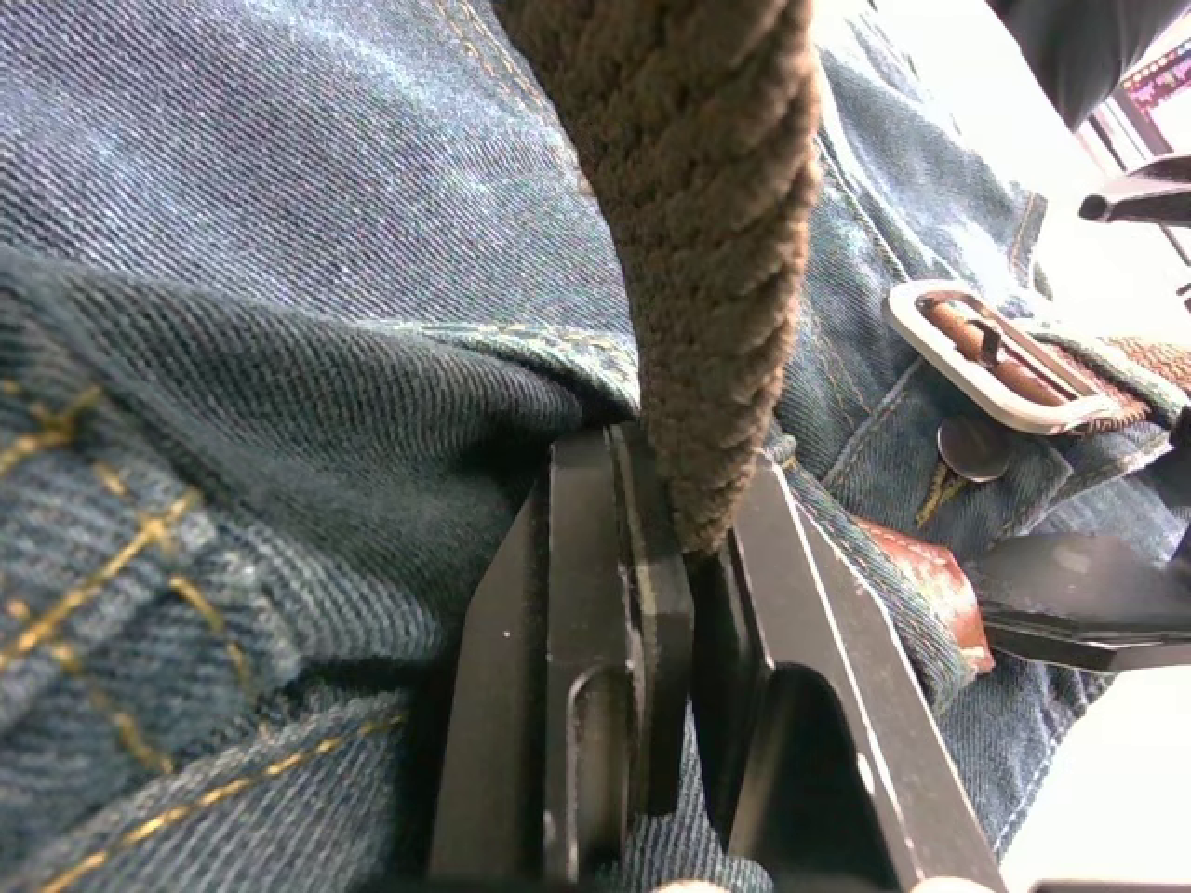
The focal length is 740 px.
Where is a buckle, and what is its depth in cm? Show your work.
Position in the image: (1015, 380)
Edge pixels: (896, 286), (1076, 427)
Span in the image = √((1076 - 896)² + (427 - 286)²) = 229 px
True span ≈ 4.5 cm
Depth = focal length × true span / span in the image = 740 × 4.5 / 229 = 14.5 cm
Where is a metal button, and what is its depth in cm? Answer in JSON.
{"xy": [974, 445], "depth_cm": 15.6}
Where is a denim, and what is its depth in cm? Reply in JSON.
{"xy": [311, 289], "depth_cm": 9.7}
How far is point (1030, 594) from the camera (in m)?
0.147
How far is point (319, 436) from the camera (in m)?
0.071
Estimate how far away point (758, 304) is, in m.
0.054
